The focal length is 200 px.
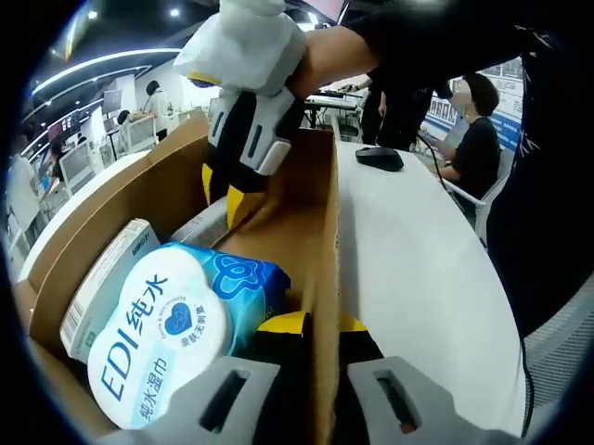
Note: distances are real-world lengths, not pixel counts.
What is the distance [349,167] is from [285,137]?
0.764ft

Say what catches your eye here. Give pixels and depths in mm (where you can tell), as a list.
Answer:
- seated person (474, 120)
- long white carton (102, 284)
- open cardboard shoe box (320, 232)
- white table (419, 278): 157 mm
- silver bottle (200, 225): 156 mm
- black mouse (376, 158): 342 mm

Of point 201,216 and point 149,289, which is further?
point 201,216

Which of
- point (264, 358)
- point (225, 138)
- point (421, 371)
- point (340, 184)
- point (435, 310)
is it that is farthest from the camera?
point (340, 184)

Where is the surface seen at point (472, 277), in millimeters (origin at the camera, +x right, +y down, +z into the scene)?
(180, 56, 152)

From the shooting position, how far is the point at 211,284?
8.6 cm

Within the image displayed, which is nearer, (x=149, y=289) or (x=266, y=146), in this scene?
(x=149, y=289)

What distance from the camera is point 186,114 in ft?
10.155

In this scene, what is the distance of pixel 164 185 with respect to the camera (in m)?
0.144

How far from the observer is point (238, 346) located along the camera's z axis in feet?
0.219

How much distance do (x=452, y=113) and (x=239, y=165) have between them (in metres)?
2.635

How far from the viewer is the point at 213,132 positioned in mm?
155

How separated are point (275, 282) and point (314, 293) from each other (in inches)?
2.06

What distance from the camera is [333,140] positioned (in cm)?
18.8

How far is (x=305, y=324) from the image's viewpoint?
0.090 m

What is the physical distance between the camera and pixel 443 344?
10.5cm

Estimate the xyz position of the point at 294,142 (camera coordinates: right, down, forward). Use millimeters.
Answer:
(-15, -91, 200)

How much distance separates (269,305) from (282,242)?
0.322 feet
